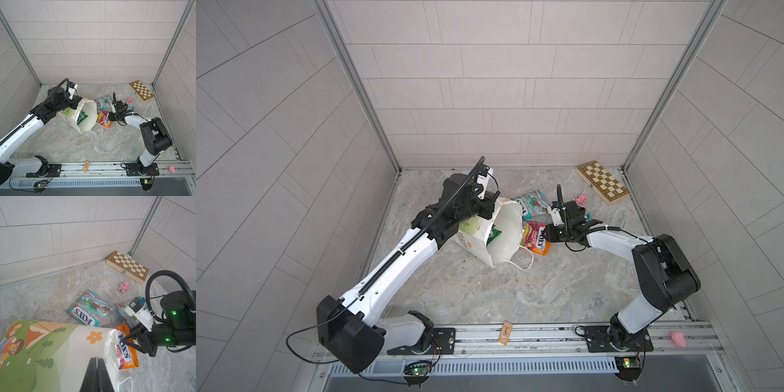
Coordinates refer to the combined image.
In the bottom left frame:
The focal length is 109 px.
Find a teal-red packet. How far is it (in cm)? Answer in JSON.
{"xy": [90, 309], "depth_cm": 44.5}
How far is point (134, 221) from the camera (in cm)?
62.8
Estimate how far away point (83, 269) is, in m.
0.593
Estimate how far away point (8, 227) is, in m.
0.348
